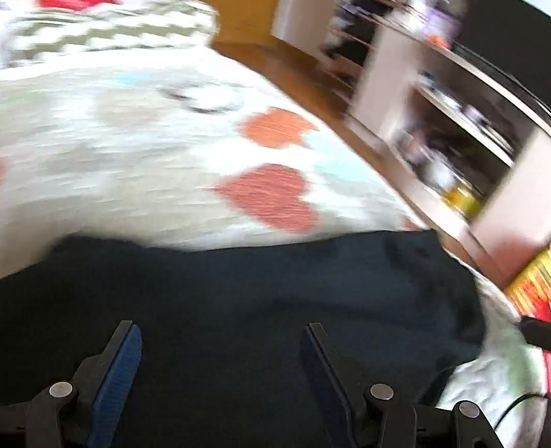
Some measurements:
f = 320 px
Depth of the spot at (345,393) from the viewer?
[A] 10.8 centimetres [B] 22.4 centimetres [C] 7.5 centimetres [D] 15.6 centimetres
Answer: C
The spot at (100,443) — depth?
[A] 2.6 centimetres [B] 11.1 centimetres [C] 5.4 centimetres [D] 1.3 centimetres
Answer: C
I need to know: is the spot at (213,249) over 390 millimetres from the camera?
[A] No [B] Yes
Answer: A
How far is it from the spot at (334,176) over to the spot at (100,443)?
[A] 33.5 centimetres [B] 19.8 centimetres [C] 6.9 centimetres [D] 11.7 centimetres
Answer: A
